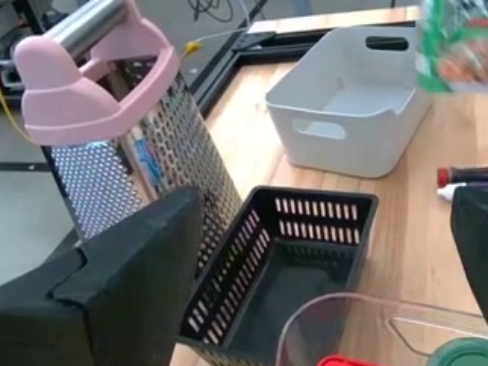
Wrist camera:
- What is the current distance between the fingertips and the tray at 290,253?
1) 33.5cm
2) 72.9cm
- 1)
- What is the current distance between the fingertips and the green packet?
1) 32.5cm
2) 16.9cm
- 1)
